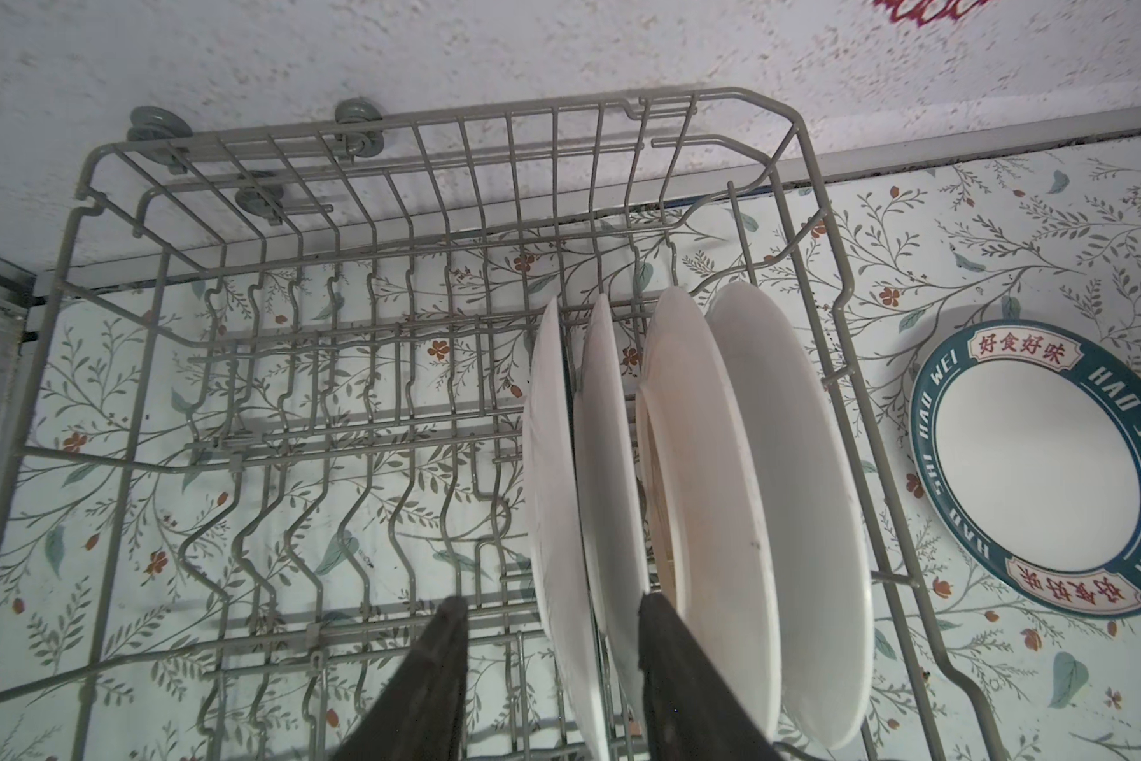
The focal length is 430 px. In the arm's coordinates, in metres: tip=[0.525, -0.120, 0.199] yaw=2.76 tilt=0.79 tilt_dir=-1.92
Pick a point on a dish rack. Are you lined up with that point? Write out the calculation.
Dish rack: pixel (419, 226)
Going straight down, the gripper lands at: (558, 602)
Error right in the image ≈ -0.114 m
Error up in the image ≈ 0.236 m
Image right, in the arm's axes = (cos(yaw), sin(yaw)) = (cos(2.76), sin(2.76)) = (-0.928, 0.372)
Image up, in the arm's axes = (-sin(yaw), cos(yaw)) = (-0.372, -0.928)
Move = error right * image right + error up * image up = -0.114 * (-0.928, 0.372) + 0.236 * (-0.372, -0.928) = (0.018, -0.261) m
Target = tip + move = (0.525, -0.120) + (0.018, -0.261) = (0.543, -0.381) m
Length of the move = sqrt(0.018^2 + (-0.261)^2) = 0.262 m
Lined up (within 0.02 m)? 0.262 >= 0.02, so no
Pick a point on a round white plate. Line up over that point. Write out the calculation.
Round white plate: pixel (550, 494)
Going straight down, the gripper lands at: (558, 602)
Error right in the image ≈ -0.002 m
Error up in the image ≈ 0.027 m
Image right, in the arm's axes = (cos(yaw), sin(yaw)) = (cos(2.76), sin(2.76)) = (-0.928, 0.372)
Image up, in the arm's axes = (-sin(yaw), cos(yaw)) = (-0.372, -0.928)
Move = error right * image right + error up * image up = -0.002 * (-0.928, 0.372) + 0.027 * (-0.372, -0.928) = (-0.008, -0.026) m
Target = tip + move = (0.525, -0.120) + (-0.008, -0.026) = (0.517, -0.146) m
Length of the move = sqrt((-0.008)^2 + (-0.026)^2) = 0.027 m
Lined up before the move (within 0.02 m)? 0.027 >= 0.02, so no
